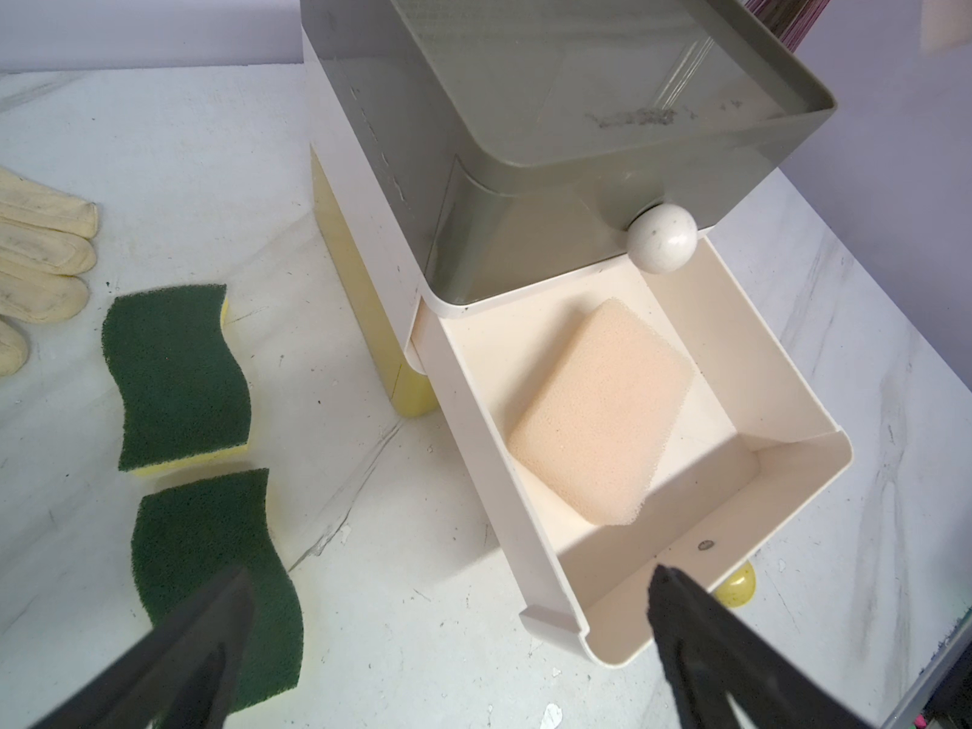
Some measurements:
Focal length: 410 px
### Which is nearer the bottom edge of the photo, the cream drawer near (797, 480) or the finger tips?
the finger tips

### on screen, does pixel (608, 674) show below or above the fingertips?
below

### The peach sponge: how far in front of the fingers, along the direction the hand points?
13.1 cm

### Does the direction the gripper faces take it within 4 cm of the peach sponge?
no

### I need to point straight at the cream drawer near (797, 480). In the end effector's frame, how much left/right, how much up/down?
right 19.9 cm / down 7.8 cm

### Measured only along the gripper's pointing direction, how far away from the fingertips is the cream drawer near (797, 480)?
11.9 cm

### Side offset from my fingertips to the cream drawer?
right 19.9 cm

